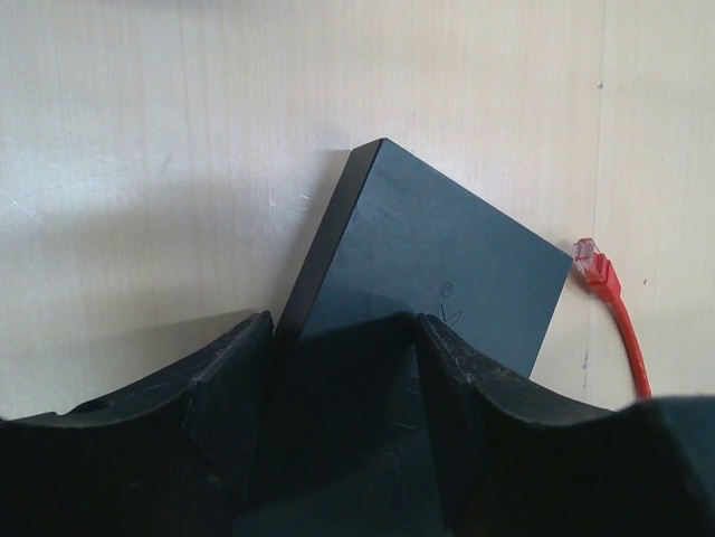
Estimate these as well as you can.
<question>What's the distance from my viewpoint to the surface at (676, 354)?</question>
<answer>0.26 m.</answer>
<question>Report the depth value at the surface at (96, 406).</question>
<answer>0.07 m.</answer>
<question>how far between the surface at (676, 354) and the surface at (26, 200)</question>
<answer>0.32 m.</answer>
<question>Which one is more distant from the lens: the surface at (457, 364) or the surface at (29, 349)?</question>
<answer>The surface at (29, 349).</answer>
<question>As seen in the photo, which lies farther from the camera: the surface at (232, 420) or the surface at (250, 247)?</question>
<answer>The surface at (250, 247).</answer>
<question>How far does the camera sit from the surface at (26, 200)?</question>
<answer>0.12 m.</answer>
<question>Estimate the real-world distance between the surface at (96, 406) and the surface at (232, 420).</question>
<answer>0.04 m.</answer>
